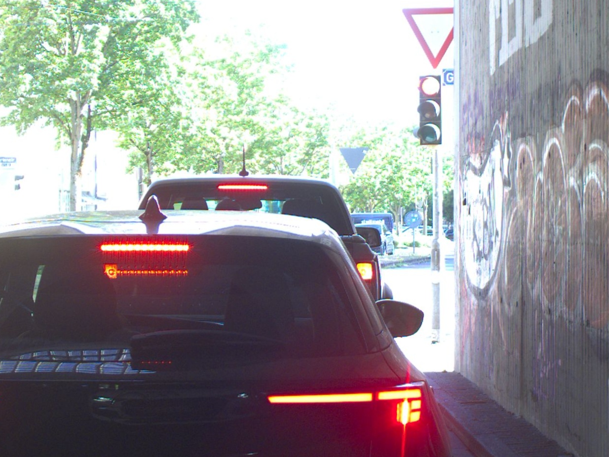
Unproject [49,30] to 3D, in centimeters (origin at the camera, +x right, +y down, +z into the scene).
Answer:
(-811, -626, 5362)

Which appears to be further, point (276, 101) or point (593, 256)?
point (276, 101)

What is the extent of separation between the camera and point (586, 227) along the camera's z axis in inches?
395

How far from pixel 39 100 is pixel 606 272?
5127 centimetres

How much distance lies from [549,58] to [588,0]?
1.39m

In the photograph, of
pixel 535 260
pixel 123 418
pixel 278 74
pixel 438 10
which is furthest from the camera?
pixel 278 74

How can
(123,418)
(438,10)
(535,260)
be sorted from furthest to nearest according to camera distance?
(438,10) > (535,260) > (123,418)

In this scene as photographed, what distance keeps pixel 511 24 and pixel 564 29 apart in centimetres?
233

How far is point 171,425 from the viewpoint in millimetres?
4298

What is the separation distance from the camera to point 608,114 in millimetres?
9386

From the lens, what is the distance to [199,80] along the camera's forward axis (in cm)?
5672

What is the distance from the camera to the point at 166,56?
56.3 m

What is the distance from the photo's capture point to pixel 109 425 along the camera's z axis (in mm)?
4260

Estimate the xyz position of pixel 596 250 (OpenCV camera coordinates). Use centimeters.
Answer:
(169, 13, 975)

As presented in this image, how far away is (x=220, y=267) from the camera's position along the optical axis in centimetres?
471

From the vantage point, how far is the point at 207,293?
4.69 meters

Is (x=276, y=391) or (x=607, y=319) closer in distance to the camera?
(x=276, y=391)

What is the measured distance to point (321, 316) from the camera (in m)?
4.69

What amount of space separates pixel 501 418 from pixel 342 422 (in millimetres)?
7464

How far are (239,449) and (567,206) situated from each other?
6.72m

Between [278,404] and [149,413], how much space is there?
0.34 m

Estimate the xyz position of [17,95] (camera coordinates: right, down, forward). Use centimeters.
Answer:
(-971, -449, 5699)

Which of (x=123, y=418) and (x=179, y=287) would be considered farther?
(x=179, y=287)
